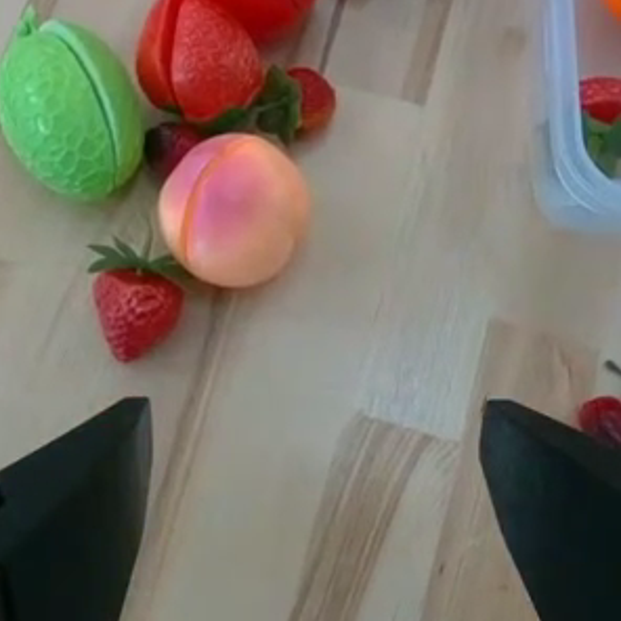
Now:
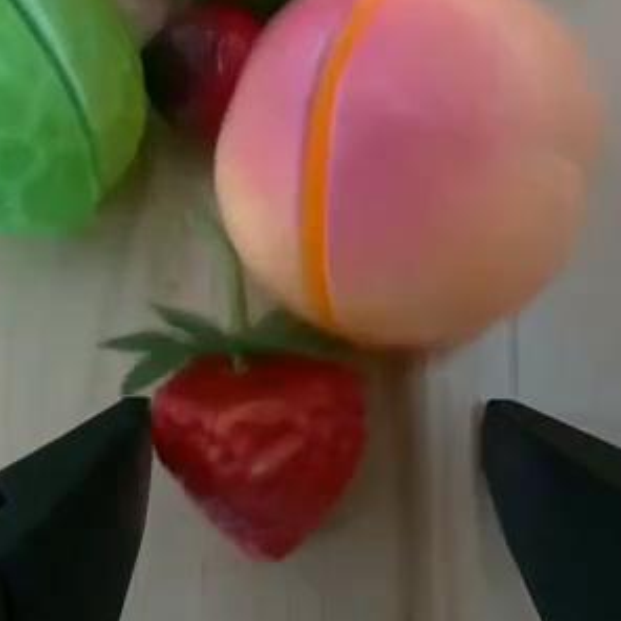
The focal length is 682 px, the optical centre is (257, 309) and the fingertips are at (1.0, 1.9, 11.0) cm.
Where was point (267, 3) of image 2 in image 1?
[205, 131]
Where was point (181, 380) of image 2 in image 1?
[115, 271]
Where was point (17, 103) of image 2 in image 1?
[92, 147]
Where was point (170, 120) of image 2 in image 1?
[151, 166]
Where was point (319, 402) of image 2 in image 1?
[167, 292]
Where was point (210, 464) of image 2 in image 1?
[119, 303]
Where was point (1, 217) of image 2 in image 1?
[69, 187]
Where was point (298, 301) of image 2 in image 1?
[177, 255]
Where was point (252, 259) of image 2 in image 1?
[164, 233]
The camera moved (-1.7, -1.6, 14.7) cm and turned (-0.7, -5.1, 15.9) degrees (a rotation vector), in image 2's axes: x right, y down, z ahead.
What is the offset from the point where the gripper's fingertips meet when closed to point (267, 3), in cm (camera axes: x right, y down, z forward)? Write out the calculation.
Match in image 1: (205, 131)
Lens distortion: small
With the camera's turn undone = (205, 131) rotated by (0.7, 5.1, -15.9) degrees = (217, 136)
Shift in y = 136 - 3 = 133 px
Pixels from centre = 136 - 309 = -173 px
Depth = (focal length * move down - pixels from centre * move ahead) / shift = (682 * (-1.6) - (-173) * 14.7) / 133 = (-1091.2 - (-2543.1)) / 133 = 1451.9 / 133 = 10.9 cm
Right of the camera = (x - centre x) * depth / focal length = (267 - 257) * 10.9 / 682 = 0.2 cm
Down from the camera = (y - centre y) * depth / focal length = (3 - 309) * 10.9 / 682 = -4.9 cm
From the fingertips = (right, down, depth) - fingertips = (0.2, -4.9, 10.9) - (1.0, 1.9, 11.0) = (-0.8, -6.8, -0.1) cm
Between the fingers? no
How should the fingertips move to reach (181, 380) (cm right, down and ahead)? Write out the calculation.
Match in image 1: (115, 271)
Lens distortion: small
With the camera's turn undone = (115, 271) rotated by (0.7, 5.1, -15.9) degrees = (171, 295)
Shift in y = 295 - 380 = -85 px
Pixels from centre = 295 - 309 = -14 px
Depth = (focal length * move down - pixels from centre * move ahead) / shift = (682 * (-1.6) - (-14) * 14.7) / (-85) = (-1091.2 - (-205.8)) / (-85) = -885.4 / (-85) = 10.4 cm
Right of the camera = (x - centre x) * depth / focal length = (181 - 257) * 10.4 / 682 = -1.2 cm
Down from the camera = (y - centre y) * depth / focal length = (380 - 309) * 10.4 / 682 = 1.1 cm
From the fingertips = (right, down, depth) - fingertips = (-1.2, 1.1, 10.4) - (1.0, 1.9, 11.0) = (-2.2, -0.8, -0.6) cm
Between the fingers? maybe
